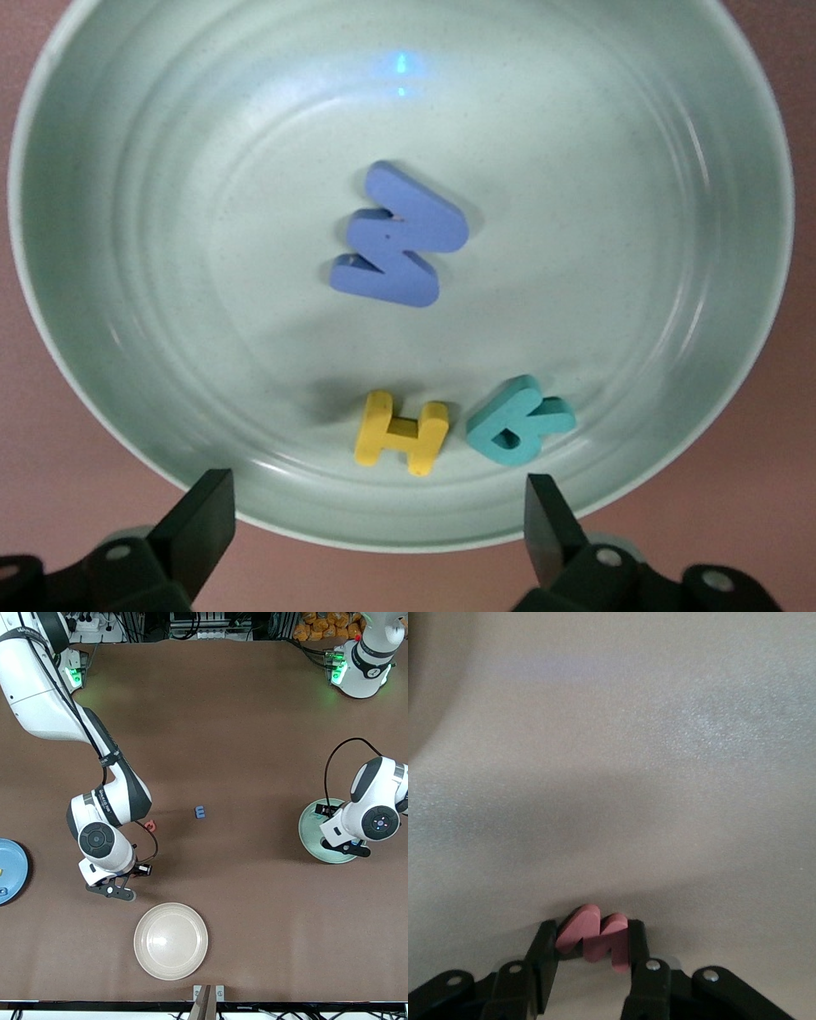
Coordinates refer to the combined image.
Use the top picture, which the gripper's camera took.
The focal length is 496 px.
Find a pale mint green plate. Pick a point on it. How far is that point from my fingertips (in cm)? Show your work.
Where the fingertips would meet: at (381, 498), depth ≈ 16.4 cm
Pale mint green plate: at (154, 257), depth ≈ 14.7 cm
Forward = object depth - fingertip depth = 14.7 - 16.4 = -1.7 cm
Right of the fingertips ≈ -6.7 cm
Down from the fingertips ≈ -7.9 cm
Straight-line distance = sqrt(forward^2 + right^2 + down^2) = sqrt((-1.7)^2 + (-6.7)^2 + (-7.9)^2) = 10.5 cm
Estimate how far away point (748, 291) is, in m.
0.130
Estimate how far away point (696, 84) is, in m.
0.108
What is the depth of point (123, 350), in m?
0.154
